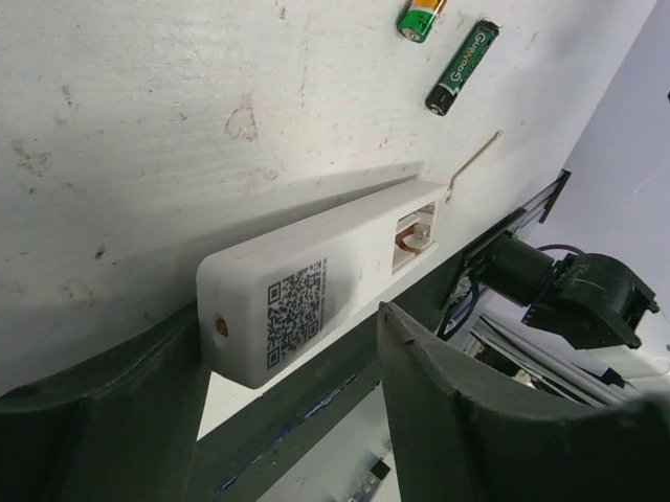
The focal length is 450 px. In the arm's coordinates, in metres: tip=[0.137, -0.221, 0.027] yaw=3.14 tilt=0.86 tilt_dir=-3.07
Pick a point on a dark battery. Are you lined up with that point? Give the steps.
Dark battery: at (484, 33)
Going straight down, the gripper lands at: (294, 308)
Error right in the picture ≈ 0.137 m
Error up in the picture ≈ 0.044 m
Picture right, in the arm's axes = (cos(yaw), sin(yaw)) = (cos(3.14), sin(3.14)) = (-1.000, 0.002)
Picture up, in the arm's axes = (-sin(yaw), cos(yaw)) = (-0.002, -1.000)
Move = error right * picture right + error up * picture up = 0.137 * (-1.000, 0.002) + 0.044 * (-0.002, -1.000) = (-0.137, -0.044) m
New position = tip + move = (0.137, -0.221) + (-0.137, -0.044) = (0.000, -0.265) m
Length of the move = sqrt((-0.137)^2 + (-0.044)^2) = 0.144 m
Lined up (within 0.02 m)? 0.144 >= 0.02, so no
